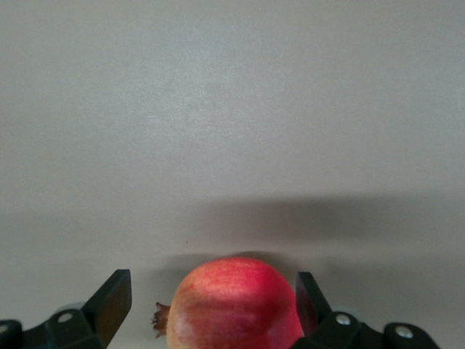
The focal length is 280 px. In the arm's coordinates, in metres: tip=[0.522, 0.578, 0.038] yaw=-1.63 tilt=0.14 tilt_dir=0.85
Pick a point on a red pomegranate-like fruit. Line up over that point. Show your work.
Red pomegranate-like fruit: pixel (232, 305)
Where the gripper would land: (215, 278)
Offset right in the picture ≈ 0.011 m
Offset up in the picture ≈ -0.011 m
Picture right, in the arm's axes = (cos(yaw), sin(yaw)) = (cos(-1.63), sin(-1.63)) = (-0.059, -0.998)
Picture up, in the arm's axes = (-sin(yaw), cos(yaw)) = (0.998, -0.059)
Move = offset right × picture right + offset up × picture up = 0.011 × (-0.059, -0.998) + (-0.011) × (0.998, -0.059) = (-0.012, -0.010) m
Goal = tip + move = (0.522, 0.578) + (-0.012, -0.010) = (0.510, 0.568) m
Length of the move = √((-0.012)² + (-0.010)²) = 0.016 m
Lined up before the move (within 0.02 m)? 0.016 < 0.02, so yes
